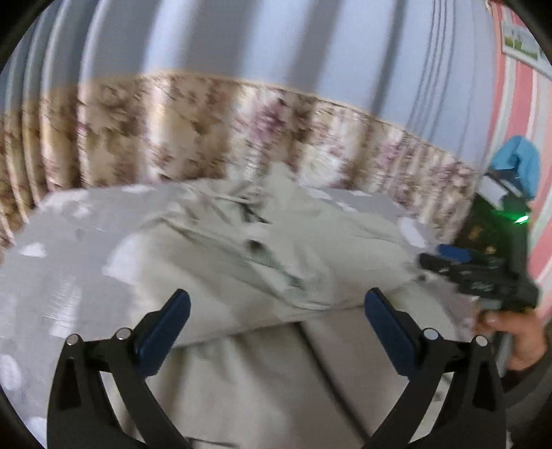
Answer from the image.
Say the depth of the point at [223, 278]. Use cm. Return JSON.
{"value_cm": 20.3}
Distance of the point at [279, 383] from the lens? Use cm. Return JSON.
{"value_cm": 15.7}
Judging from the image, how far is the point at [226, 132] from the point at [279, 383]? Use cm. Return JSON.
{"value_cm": 55.3}
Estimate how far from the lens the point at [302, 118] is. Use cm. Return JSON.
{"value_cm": 56.4}
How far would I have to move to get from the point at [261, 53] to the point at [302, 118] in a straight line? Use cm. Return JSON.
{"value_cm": 23.4}
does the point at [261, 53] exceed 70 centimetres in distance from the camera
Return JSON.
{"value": false}
